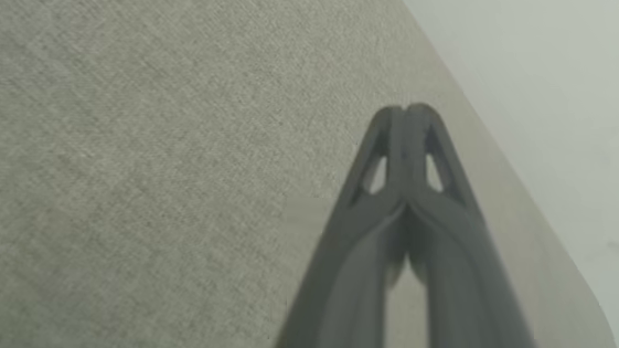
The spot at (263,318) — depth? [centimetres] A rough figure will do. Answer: 22 centimetres.
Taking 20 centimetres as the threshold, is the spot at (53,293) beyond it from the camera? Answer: No.
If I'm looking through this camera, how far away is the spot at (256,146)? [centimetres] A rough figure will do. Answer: 24 centimetres.
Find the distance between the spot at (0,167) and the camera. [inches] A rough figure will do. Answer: 6 inches.
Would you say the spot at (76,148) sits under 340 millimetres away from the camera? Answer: Yes.
